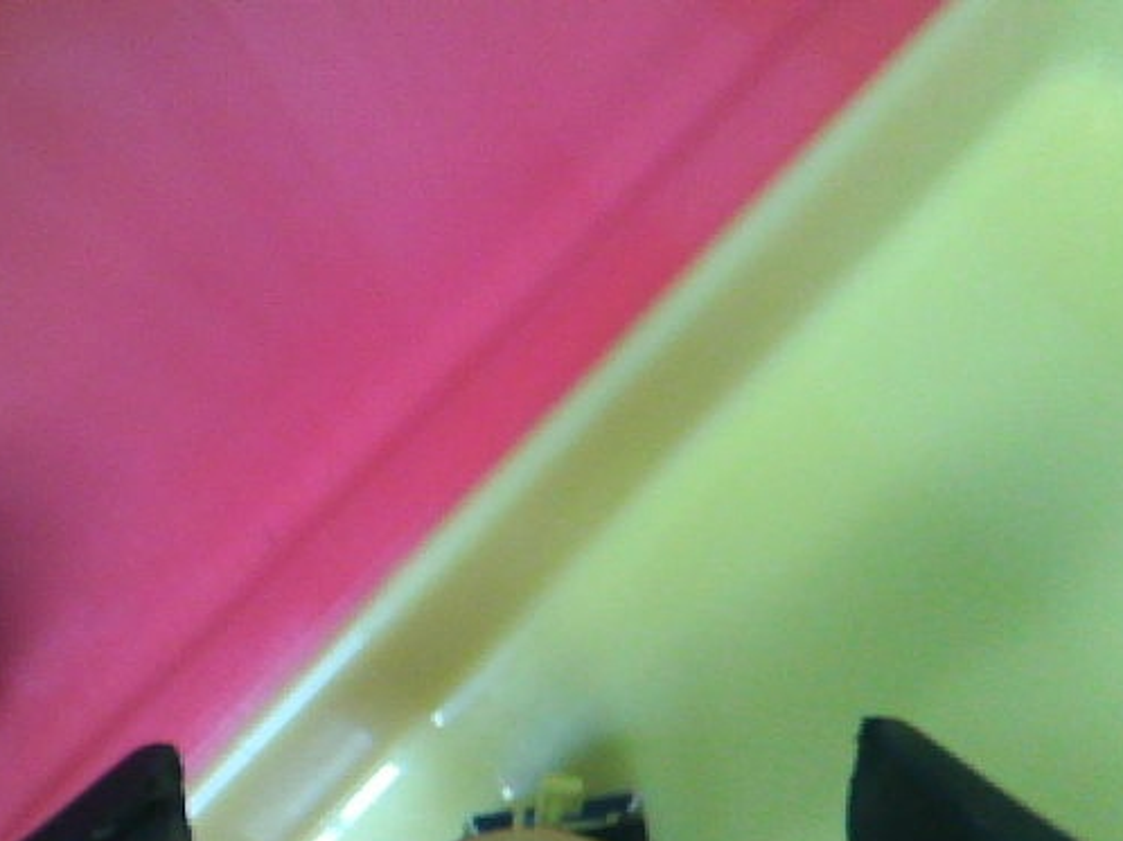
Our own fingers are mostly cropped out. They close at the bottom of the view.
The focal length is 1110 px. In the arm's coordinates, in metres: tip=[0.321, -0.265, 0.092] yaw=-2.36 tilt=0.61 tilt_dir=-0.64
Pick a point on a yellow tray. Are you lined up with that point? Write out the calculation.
Yellow tray: pixel (905, 463)
Spot straight below the gripper: (545, 817)
Error right in the picture ≈ 0.059 m
Error up in the picture ≈ 0.060 m
Picture right, in the arm's axes = (cos(yaw), sin(yaw)) = (cos(-2.36), sin(-2.36)) = (-0.710, -0.704)
Picture up, in the arm's axes = (-sin(yaw), cos(yaw)) = (0.704, -0.710)
Move = error right × picture right + error up × picture up = 0.059 × (-0.710, -0.704) + 0.060 × (0.704, -0.710) = (0.000, -0.084) m
Goal = tip + move = (0.321, -0.265) + (0.000, -0.084) = (0.321, -0.349) m
Distance to move = √(0.000² + (-0.084)²) = 0.084 m
Lined up (within 0.02 m)? 0.084 ≥ 0.02, so no
